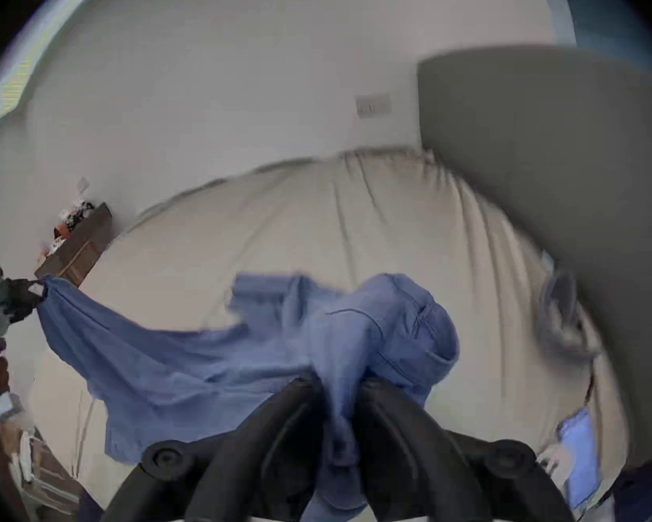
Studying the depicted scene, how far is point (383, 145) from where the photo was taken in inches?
45.30

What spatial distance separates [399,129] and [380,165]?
0.938ft

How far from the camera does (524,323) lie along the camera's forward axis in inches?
12.27

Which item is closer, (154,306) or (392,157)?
(154,306)

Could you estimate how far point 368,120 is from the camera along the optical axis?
1060 mm

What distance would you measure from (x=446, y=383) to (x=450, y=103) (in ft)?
2.872

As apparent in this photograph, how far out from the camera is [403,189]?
2.635 ft

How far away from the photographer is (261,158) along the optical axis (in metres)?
1.155

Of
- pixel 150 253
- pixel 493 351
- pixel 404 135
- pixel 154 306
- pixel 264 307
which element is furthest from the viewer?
pixel 404 135

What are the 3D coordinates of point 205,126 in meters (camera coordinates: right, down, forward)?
(-0.662, -0.744, 0.990)

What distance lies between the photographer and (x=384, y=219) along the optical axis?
2.122 ft

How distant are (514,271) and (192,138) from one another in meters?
1.527

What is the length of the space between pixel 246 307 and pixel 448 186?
0.839 meters

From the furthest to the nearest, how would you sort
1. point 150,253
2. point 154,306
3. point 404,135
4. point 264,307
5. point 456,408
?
point 404,135 > point 150,253 > point 154,306 > point 264,307 > point 456,408

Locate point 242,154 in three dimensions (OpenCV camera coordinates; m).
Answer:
(-0.470, -0.600, 1.127)

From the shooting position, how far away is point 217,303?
47.5 centimetres

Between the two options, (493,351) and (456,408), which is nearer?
(456,408)

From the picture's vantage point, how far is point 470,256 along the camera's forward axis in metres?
0.475

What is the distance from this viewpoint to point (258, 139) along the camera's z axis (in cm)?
108.4

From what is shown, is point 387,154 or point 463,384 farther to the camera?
point 387,154

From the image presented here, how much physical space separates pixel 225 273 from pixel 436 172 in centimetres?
92.0

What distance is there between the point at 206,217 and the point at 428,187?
925mm

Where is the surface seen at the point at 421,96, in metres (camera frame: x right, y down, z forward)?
(0.425, -0.766, 0.799)
